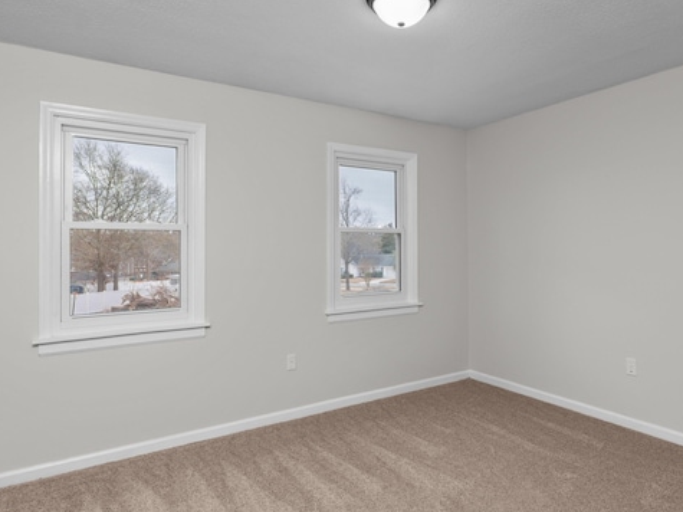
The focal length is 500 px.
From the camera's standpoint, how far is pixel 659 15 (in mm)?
2273

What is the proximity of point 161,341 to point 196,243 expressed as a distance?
0.66 meters

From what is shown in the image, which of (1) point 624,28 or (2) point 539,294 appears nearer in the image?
(1) point 624,28

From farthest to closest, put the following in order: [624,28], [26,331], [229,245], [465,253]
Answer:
1. [465,253]
2. [229,245]
3. [26,331]
4. [624,28]

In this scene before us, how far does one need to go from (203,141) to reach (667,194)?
3.06 m

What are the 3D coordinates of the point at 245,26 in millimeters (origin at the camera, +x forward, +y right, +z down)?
(2550, -484, -1168)

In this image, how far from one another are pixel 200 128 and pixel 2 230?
1.25 m

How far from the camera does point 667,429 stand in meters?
3.08

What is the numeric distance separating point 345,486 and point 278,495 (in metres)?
0.35

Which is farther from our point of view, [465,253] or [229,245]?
[465,253]

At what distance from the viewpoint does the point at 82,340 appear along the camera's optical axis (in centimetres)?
303

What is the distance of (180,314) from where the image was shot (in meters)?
3.43

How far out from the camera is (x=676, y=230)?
3003mm

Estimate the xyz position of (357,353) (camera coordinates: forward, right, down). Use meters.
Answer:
(4.04, 0.14, 0.78)

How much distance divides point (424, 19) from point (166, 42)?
1.41 metres

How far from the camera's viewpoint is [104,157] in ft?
10.5

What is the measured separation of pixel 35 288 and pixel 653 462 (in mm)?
3647

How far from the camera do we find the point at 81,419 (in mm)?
3047

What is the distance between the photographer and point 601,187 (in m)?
3.47

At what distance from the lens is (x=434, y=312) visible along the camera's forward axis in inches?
176

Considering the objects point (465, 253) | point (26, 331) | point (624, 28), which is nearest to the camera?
point (624, 28)

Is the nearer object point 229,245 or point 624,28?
point 624,28

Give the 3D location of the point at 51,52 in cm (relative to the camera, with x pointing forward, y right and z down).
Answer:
(292, -163, -115)
